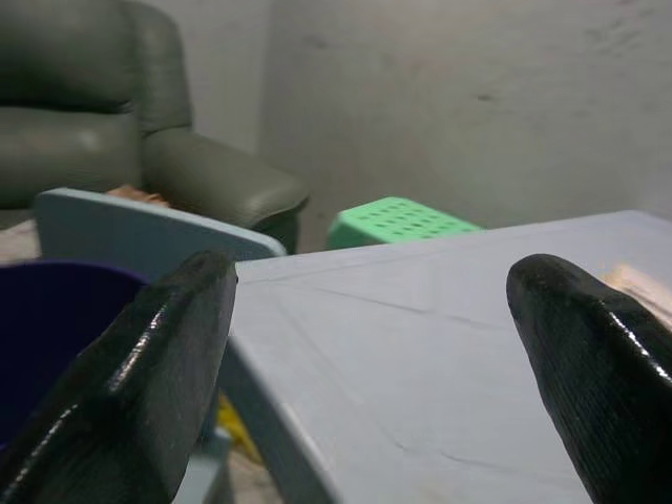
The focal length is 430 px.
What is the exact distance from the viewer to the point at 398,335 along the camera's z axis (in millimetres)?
243

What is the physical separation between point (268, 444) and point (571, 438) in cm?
14.3

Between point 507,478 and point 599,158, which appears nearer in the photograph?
point 507,478

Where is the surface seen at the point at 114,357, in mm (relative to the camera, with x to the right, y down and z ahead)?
(-31, 15, 59)

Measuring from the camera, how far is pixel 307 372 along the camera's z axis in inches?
7.87

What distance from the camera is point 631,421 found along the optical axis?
6.1cm

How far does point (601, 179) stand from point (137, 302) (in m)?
0.908

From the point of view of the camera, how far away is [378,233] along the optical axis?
774 millimetres

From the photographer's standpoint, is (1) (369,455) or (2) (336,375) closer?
(1) (369,455)

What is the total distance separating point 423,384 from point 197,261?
0.508 ft

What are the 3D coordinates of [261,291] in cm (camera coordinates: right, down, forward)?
(-4.4, 2.7, 25.4)

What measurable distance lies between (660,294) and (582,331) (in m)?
0.353

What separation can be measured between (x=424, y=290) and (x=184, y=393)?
0.244 metres

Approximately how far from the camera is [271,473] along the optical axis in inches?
7.22

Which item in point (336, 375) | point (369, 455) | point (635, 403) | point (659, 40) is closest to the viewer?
point (635, 403)

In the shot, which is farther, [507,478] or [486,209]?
[486,209]

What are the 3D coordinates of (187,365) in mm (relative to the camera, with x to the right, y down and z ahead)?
(-25, 20, 71)

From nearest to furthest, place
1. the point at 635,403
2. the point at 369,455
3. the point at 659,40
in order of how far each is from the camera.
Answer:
the point at 635,403, the point at 369,455, the point at 659,40

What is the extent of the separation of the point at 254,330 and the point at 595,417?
6.82 inches

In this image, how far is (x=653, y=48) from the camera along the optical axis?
74.6 centimetres

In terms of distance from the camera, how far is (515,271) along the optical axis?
99 mm

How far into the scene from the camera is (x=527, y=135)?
0.845 meters

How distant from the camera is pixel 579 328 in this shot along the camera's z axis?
72 millimetres
